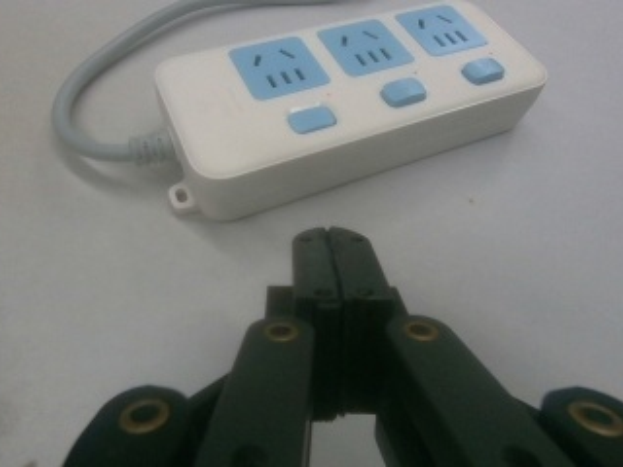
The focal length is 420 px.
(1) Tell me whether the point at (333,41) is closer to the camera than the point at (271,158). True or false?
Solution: false
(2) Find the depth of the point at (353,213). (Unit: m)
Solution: That's 0.180 m.
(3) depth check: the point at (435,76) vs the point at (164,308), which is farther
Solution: That's the point at (435,76).
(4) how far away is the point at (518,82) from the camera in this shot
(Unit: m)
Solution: About 0.189 m from the camera.
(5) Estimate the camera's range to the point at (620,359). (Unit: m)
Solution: That's 0.160 m.
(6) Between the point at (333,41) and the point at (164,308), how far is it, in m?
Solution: It comes to 0.136 m.
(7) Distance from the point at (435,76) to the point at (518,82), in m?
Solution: Roughly 0.038 m in a straight line.
